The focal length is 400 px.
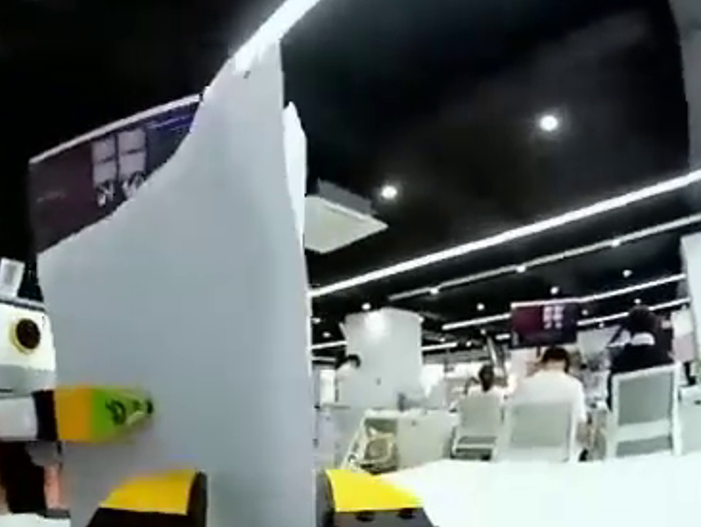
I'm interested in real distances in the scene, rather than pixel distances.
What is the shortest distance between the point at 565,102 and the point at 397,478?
9.874ft

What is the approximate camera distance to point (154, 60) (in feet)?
7.233

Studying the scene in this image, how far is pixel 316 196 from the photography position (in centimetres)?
333.7

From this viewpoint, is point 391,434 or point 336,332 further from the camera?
point 336,332

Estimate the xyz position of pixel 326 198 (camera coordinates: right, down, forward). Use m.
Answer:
(-0.194, -0.553, 3.407)

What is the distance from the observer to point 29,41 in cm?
172.4

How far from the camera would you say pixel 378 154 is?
11.200 ft

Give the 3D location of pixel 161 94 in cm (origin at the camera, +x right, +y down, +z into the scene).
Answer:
(-129.0, -125.3, 249.9)

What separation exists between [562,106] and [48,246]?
336.9 cm

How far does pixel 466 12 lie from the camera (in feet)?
6.756

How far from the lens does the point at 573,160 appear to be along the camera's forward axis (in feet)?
11.002

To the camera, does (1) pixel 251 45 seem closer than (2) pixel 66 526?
No

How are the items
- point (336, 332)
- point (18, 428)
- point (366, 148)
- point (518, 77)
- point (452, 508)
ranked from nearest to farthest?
1. point (18, 428)
2. point (452, 508)
3. point (518, 77)
4. point (366, 148)
5. point (336, 332)

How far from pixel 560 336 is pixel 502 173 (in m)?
1.621

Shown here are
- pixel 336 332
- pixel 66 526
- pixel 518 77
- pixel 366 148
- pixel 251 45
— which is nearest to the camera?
pixel 66 526

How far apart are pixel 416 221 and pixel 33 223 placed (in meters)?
3.960

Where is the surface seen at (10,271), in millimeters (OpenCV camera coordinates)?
(-3896, 21, 3464)

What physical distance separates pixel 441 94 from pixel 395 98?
347 millimetres

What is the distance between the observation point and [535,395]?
7.089 ft

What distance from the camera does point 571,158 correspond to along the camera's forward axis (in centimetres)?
331.8

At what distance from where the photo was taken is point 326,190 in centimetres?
343.9

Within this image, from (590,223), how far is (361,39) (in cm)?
373.8

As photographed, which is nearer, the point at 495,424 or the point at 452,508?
the point at 452,508
